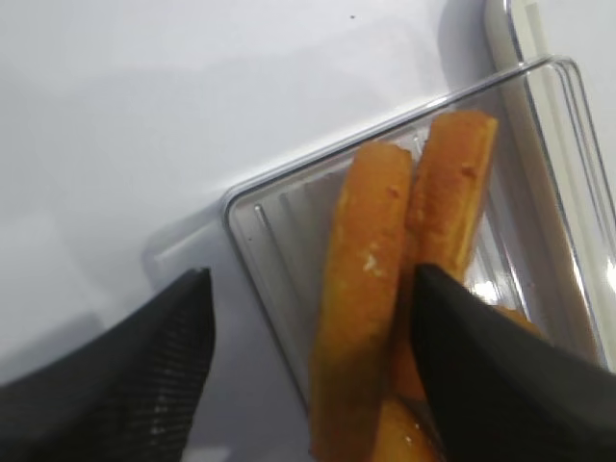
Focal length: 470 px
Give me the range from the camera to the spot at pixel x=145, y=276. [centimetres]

It's 18 centimetres away.

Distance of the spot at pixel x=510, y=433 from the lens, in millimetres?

69 millimetres.

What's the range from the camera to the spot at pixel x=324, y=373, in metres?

0.11 metres from the camera.

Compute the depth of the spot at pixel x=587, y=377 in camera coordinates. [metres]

Estimated at 0.07 metres.

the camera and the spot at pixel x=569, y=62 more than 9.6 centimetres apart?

yes

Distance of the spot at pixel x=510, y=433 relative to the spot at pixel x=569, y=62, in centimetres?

Just about 20 centimetres.

